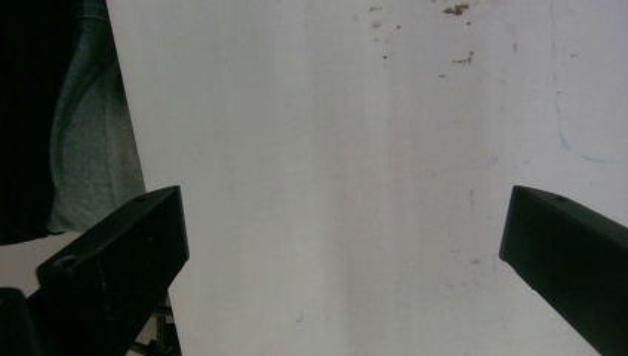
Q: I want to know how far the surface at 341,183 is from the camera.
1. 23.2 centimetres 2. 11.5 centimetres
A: 1
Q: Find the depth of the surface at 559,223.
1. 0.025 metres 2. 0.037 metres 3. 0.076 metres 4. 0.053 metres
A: 3
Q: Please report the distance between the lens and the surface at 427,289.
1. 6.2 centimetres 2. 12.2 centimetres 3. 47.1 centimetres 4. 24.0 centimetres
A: 4
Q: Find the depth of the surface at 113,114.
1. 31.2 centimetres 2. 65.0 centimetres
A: 1
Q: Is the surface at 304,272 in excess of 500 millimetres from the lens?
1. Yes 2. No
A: 2
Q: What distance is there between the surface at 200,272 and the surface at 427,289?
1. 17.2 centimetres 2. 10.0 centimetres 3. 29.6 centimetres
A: 1
